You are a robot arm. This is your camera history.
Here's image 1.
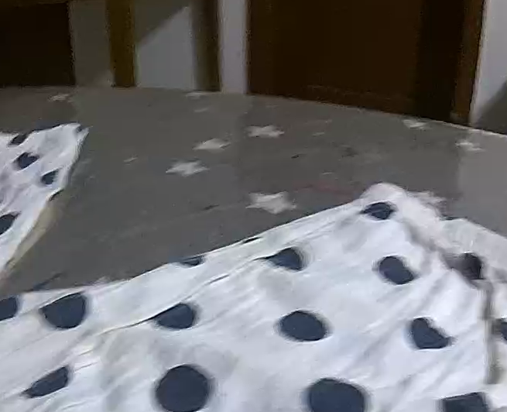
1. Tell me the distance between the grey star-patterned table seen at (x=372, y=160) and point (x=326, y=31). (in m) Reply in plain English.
Straight line: 2.05 m.
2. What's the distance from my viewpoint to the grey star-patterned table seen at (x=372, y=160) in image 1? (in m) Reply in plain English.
0.40 m from the camera.
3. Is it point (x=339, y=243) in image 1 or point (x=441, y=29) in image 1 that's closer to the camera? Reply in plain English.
Closer: point (x=339, y=243) in image 1
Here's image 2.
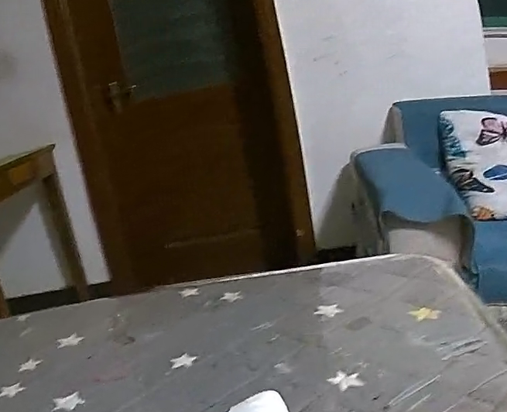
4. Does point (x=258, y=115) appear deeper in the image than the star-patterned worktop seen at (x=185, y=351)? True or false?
true
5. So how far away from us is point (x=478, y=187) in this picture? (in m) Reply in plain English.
1.80 m from the camera.
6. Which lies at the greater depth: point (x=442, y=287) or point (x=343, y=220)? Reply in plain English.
Point (x=343, y=220) is the farther one.
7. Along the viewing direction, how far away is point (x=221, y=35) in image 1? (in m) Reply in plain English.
Approximately 2.26 m.
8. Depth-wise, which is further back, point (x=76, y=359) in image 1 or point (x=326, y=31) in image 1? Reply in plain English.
It would be point (x=326, y=31) in image 1.
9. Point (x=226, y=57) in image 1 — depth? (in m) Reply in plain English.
It's about 2.29 m away.
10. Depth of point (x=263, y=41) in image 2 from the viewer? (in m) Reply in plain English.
About 2.13 m.
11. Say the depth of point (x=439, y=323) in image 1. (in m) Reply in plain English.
About 0.23 m from the camera.
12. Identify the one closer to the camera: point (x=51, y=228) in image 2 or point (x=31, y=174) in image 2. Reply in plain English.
That's point (x=31, y=174) in image 2.
